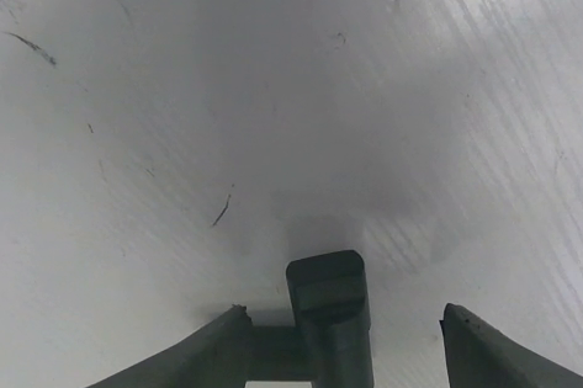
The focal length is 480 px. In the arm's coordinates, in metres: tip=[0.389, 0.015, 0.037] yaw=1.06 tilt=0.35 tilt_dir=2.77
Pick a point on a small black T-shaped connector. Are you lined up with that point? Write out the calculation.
Small black T-shaped connector: at (332, 327)
Where the gripper would land: (348, 296)
Error right in the image ≈ -0.004 m
Error up in the image ≈ -0.009 m
Image right, in the arm's axes = (cos(yaw), sin(yaw)) = (cos(1.06), sin(1.06)) = (0.489, 0.872)
Image up, in the arm's axes = (-sin(yaw), cos(yaw)) = (-0.872, 0.489)
Move = error right × image right + error up × image up = -0.004 × (0.489, 0.872) + (-0.009) × (-0.872, 0.489) = (0.006, -0.008) m
Target = tip + move = (0.389, 0.015) + (0.006, -0.008) = (0.395, 0.007) m
Length of the move = √(0.006² + (-0.008)²) = 0.010 m
Lined up (within 0.02 m)? 0.010 < 0.02, so yes
